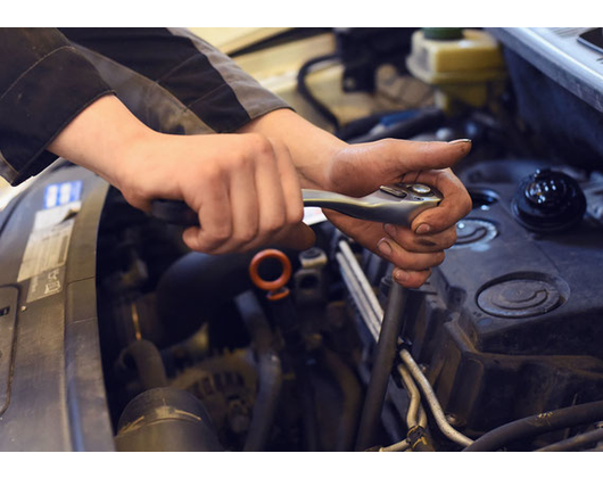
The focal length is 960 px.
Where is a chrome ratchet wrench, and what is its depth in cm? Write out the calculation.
Pixel: (354, 207)
Edge pixels: (151, 212), (443, 198)
Size in the image = √((443 − 151)² + (212 − 198)²) = 292 px
True size ≈ 25.0 cm
Depth = focal length × true size / size in the image = 960 × 25.0 / 292 = 82.2 cm
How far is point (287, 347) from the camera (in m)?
1.057
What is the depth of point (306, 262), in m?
1.056
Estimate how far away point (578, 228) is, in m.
0.954
